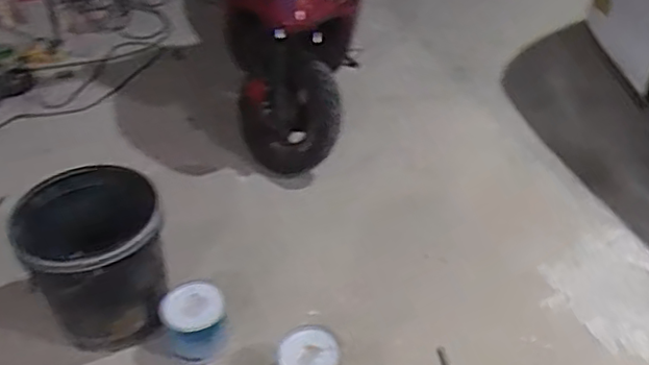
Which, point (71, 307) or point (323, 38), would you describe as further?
point (323, 38)

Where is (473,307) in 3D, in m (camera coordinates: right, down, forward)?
(0.401, 0.333, 1.718)

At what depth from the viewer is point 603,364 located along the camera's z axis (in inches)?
62.81

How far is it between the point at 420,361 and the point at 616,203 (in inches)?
35.83

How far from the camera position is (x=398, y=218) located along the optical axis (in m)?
1.960

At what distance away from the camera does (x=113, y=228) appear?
68.46 inches

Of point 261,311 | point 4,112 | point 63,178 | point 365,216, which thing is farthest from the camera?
point 4,112

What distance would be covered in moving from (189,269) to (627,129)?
5.046 feet

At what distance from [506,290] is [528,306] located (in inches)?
2.74

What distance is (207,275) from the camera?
71.92 inches

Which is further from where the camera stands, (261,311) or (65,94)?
(65,94)

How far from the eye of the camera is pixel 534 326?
1666mm

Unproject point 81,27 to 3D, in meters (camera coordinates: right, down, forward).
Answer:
(-0.884, -0.576, 2.501)

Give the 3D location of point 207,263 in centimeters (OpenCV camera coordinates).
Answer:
(-30.7, 21.5, 182.6)

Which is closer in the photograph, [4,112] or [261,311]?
[261,311]

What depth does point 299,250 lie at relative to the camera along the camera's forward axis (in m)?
1.894

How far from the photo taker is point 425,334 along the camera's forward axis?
1.718 m

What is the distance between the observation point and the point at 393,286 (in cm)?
180.1

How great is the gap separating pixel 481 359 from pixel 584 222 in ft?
1.884

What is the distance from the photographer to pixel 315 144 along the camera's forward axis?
2.011 m

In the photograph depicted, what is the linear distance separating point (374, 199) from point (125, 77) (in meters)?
0.999

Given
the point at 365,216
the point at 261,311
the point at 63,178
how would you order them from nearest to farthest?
the point at 63,178
the point at 261,311
the point at 365,216

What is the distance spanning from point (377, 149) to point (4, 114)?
1225mm
